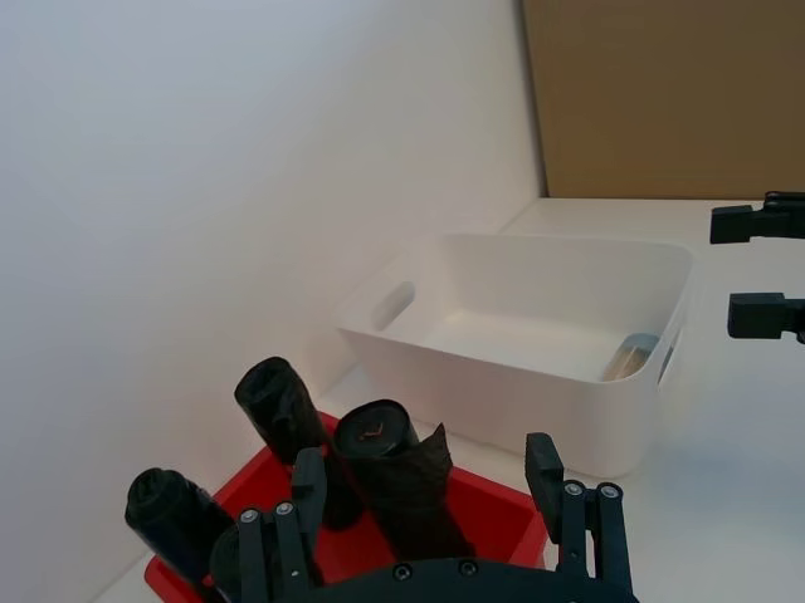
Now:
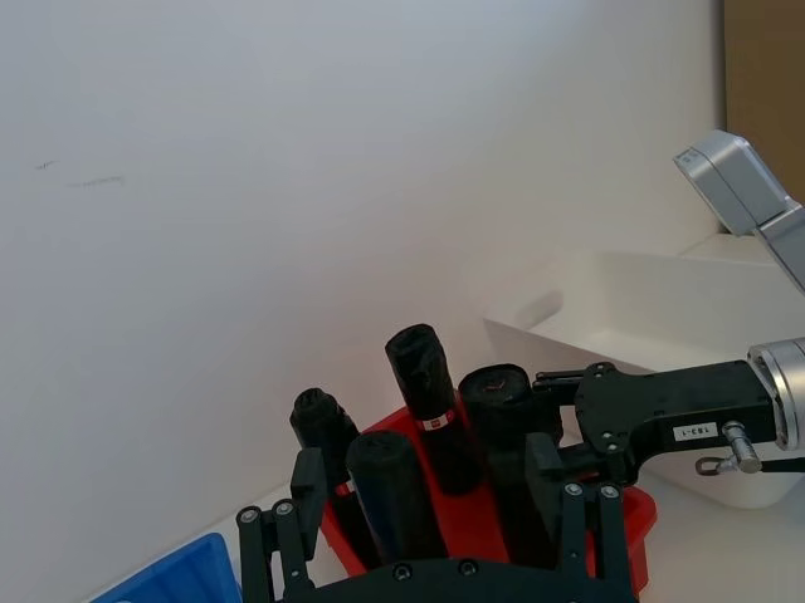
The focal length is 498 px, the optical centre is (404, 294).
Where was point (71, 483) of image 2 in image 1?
out of view
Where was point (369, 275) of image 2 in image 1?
[199, 298]
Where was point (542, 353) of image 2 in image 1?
[408, 359]
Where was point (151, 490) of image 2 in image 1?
out of view
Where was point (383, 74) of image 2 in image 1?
[176, 56]
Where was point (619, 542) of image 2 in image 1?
on the gripper
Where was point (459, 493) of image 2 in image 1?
[344, 524]
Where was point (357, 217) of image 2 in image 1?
[173, 233]
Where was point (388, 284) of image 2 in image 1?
[224, 304]
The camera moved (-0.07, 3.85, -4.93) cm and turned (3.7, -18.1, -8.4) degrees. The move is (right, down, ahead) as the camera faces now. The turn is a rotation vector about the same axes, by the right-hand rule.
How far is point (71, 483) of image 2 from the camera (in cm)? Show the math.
Same point in image 1: out of view, so can't triangulate
Estimated depth ≈ 43.8 cm
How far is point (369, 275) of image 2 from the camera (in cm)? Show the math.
Same point in image 1: (199, 298)
Lens distortion: small
Corrected for the turn = (199, 298) rotated by (-3.7, 18.1, 8.4) degrees = (365, 312)
Shift in y = 312 - 275 = 37 px
Pixels from centre = 312 - 294 = 18 px
Depth = (focal length · move down - pixels from centre · move ahead) / shift = (498 · 3.85 - 18 · (-4.93)) / 37 = (1917.3 - (-88.74)) / 37 = 2006.04 / 37 = 54.2 cm
